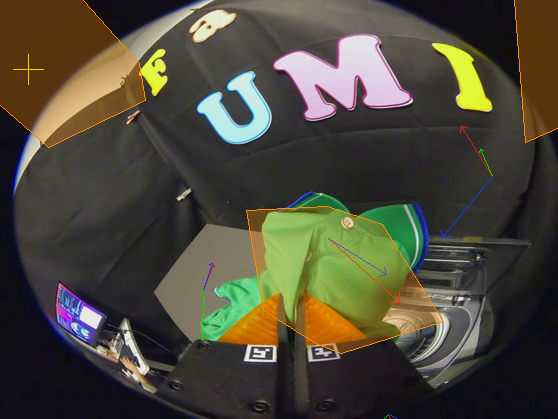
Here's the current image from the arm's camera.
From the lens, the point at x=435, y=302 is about 27.2 centimeters away.
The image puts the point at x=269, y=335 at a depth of 8.1 centimeters.
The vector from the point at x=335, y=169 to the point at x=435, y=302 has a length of 61.0 centimeters.
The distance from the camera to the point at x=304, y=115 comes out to 54.3 centimeters.
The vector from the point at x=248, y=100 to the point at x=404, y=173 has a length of 63.4 centimeters.
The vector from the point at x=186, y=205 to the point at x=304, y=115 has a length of 93.0 centimeters.
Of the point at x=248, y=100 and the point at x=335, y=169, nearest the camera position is the point at x=248, y=100.
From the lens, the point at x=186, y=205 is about 109.4 centimeters away.
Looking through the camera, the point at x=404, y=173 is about 55.1 centimeters away.
